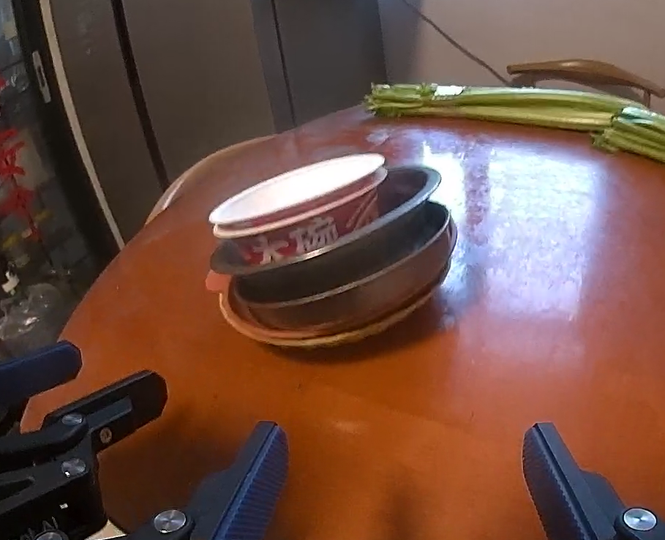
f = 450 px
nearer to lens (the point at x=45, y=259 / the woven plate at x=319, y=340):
woven plate at x=319, y=340
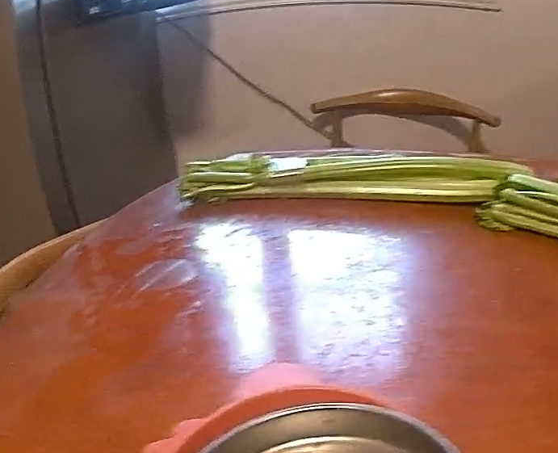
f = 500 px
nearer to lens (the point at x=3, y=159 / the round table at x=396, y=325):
round table at x=396, y=325
